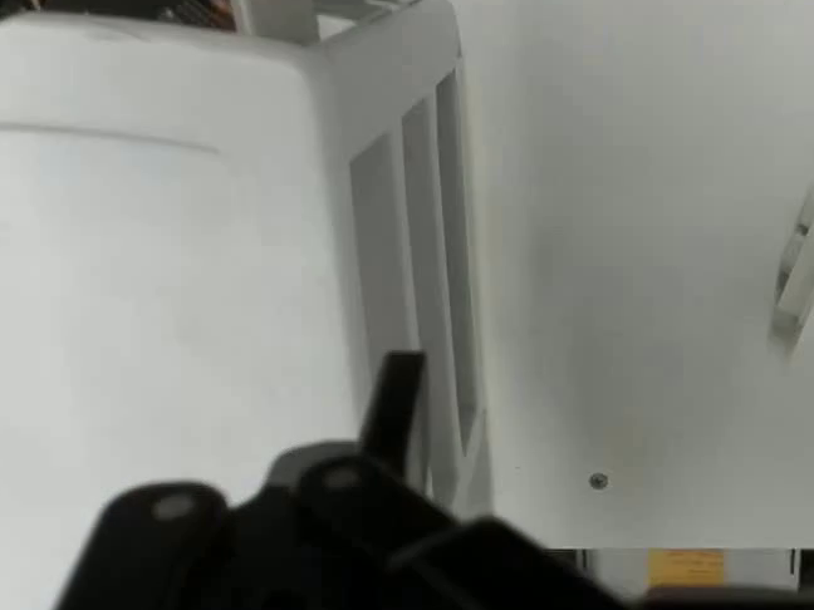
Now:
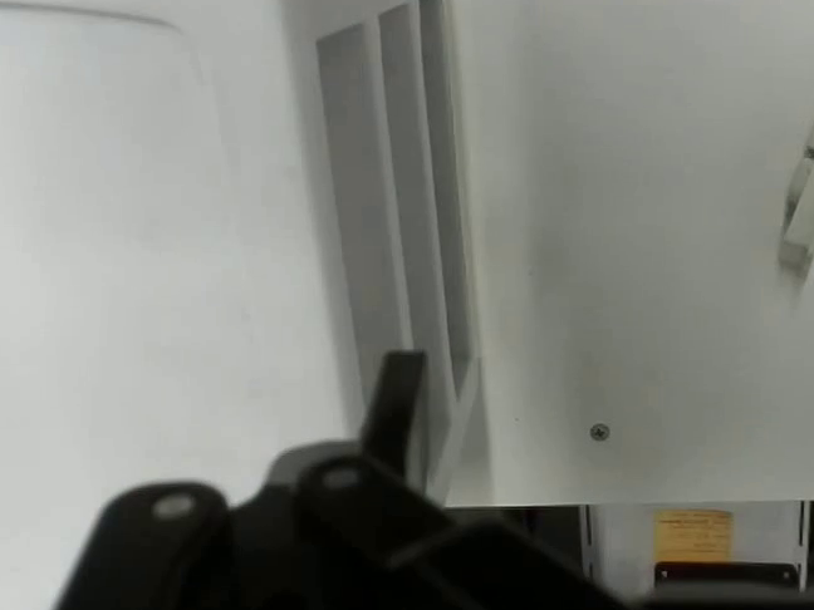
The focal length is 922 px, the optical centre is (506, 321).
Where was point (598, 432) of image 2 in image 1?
[597, 481]
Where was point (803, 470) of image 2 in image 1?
[792, 517]
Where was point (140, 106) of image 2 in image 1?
[185, 220]
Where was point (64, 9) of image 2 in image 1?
[121, 136]
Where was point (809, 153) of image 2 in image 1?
[800, 229]
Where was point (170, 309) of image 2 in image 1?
[206, 398]
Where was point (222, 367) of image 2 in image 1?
[253, 450]
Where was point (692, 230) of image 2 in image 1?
[688, 295]
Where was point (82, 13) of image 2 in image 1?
[136, 139]
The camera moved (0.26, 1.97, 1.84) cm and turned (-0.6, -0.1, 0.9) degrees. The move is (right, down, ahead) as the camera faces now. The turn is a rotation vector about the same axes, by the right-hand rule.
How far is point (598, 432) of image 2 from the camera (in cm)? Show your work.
Match in image 1: (597, 481)
Lens distortion: small
With the camera's turn undone = (597, 481) rotated by (0.6, 0.1, -0.9) degrees = (601, 470)
Parallax in y = 470 − 432 = 38 px
Pixels from centre = 470 − 321 = 149 px
Depth = (focal length × move down − pixels from centre × move ahead) ÷ parallax = (922 × 1.97 − 149 × 1.84) ÷ 38 = (1816.34 − 274.16) ÷ 38 = 1542.18 ÷ 38 = 40.6 cm
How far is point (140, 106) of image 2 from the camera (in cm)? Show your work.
Match in image 1: (185, 220)
Lens distortion: small
With the camera's turn undone = (185, 220) rotated by (0.6, 0.1, -0.9) degrees = (185, 215)
Parallax in y = 215 − 106 = 109 px
Pixels from centre = 215 − 321 = -106 px
Depth = (focal length × move down − pixels from centre × move ahead) ÷ parallax = (922 × 1.97 − (-106) × 1.84) ÷ 109 = (1816.34 − (-195.04)) ÷ 109 = 2011.38 ÷ 109 = 18.5 cm
